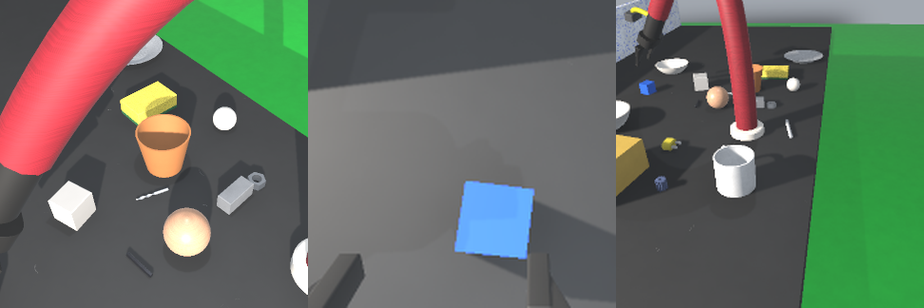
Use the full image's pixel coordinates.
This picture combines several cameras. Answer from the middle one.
I'd like the distance from the camera to the block at (495, 220). Use a full sentence.
The photo places the block at (495, 220) at a depth of 20.1 centimeters.

How far away does the spot at pixel (412, 111) sit from the point where this was shot? Use a full sentence.
The spot at pixel (412, 111) lies at roughly 25.5 centimeters from the camera.

How far away from the viewer does the spot at pixel (604, 269) sit? Use a full sentence.
In camera coordinates, the spot at pixel (604, 269) has a depth of 22.4 centimeters.

I want to know how far the spot at pixel (562, 138) is from the camera. Use a full sentence.
From the viewpoint of this photo, the spot at pixel (562, 138) is 24.4 centimeters away.

For this image, determine the depth of the spot at pixel (430, 62). Use a full sentence.
Measured from the camera, the spot at pixel (430, 62) is 26.1 centimeters away.

